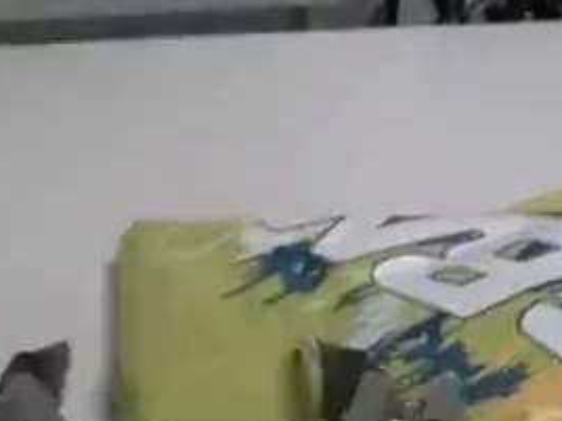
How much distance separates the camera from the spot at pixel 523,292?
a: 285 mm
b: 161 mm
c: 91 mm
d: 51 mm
a

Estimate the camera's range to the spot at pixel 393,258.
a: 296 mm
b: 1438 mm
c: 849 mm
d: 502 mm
a

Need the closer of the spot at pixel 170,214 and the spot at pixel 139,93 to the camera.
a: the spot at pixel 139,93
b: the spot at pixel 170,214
b

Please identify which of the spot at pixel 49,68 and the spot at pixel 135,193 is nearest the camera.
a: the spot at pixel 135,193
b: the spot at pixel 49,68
a

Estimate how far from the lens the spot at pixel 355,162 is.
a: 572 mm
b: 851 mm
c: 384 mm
c

